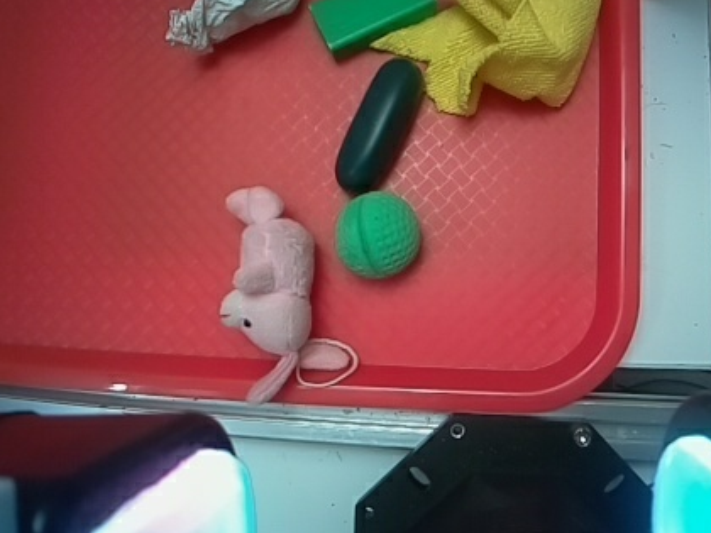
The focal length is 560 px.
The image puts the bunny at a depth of 25.6 cm.
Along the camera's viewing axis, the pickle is 27.8 cm out.
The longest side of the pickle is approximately 7.4 cm.
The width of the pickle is 2.9 cm.
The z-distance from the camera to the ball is 25.9 cm.
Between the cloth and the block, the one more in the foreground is the cloth.
